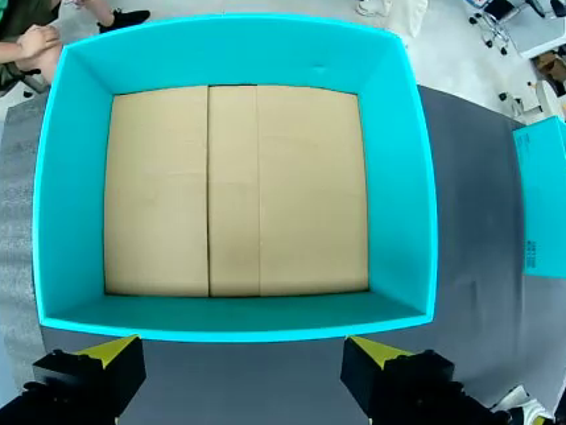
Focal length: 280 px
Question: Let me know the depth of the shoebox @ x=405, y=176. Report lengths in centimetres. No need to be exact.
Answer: Maybe 27 cm.

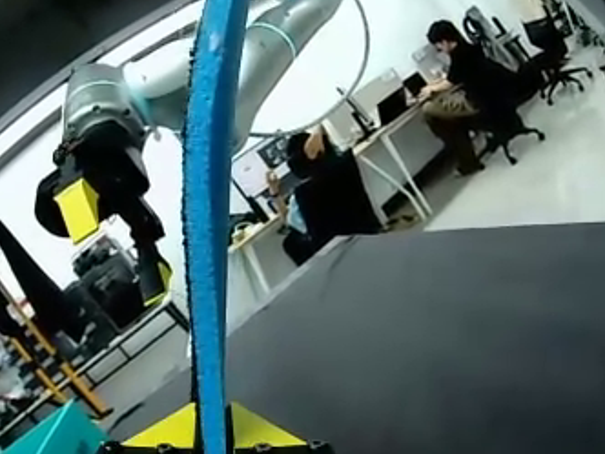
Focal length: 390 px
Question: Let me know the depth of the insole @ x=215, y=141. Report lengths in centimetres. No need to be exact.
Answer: Maybe 7 cm.

